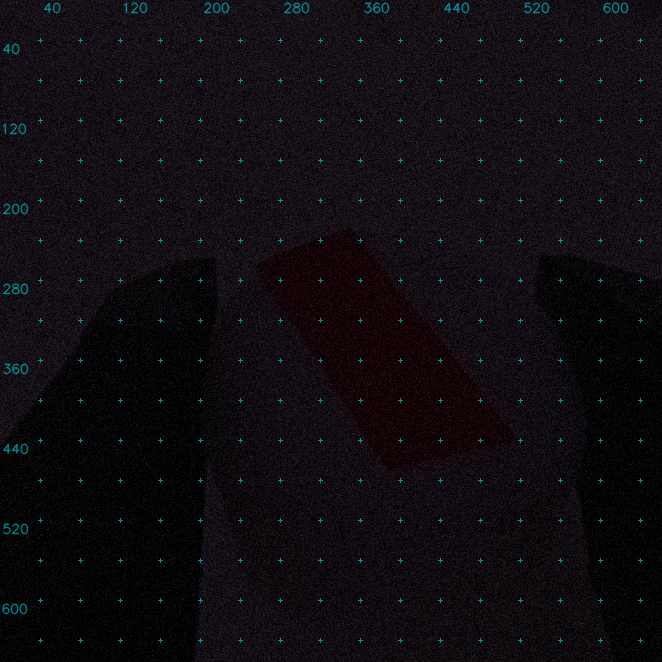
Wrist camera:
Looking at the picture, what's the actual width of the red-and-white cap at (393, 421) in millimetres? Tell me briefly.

The width across the red-and-white cap at (393, 421) works out to 32 mm.

